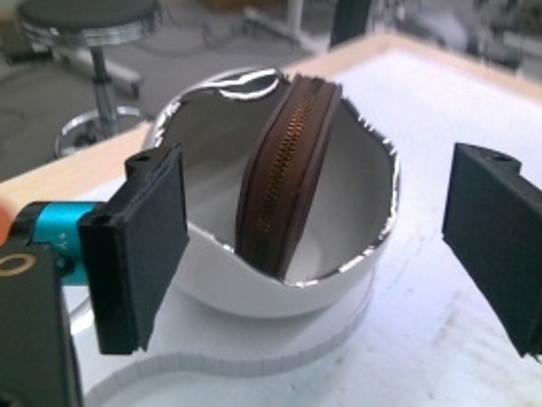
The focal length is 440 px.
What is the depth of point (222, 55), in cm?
197.1
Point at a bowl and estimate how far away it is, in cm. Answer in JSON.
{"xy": [299, 299], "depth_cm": 19.2}
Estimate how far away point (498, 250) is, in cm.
8.5
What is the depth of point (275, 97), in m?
0.228
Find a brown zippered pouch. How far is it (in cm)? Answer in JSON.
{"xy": [285, 176], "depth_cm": 18.0}
